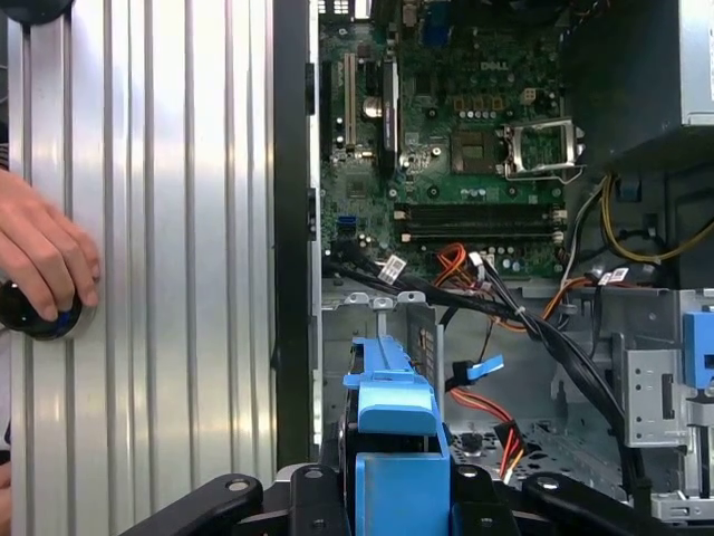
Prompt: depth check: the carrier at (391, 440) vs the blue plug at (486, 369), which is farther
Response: blue plug

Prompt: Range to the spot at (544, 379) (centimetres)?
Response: 43.6

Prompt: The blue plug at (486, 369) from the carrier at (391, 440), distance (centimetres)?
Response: 16.6

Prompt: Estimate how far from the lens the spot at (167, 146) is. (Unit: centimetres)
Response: 43.2

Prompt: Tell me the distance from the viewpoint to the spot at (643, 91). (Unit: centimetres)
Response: 31.6

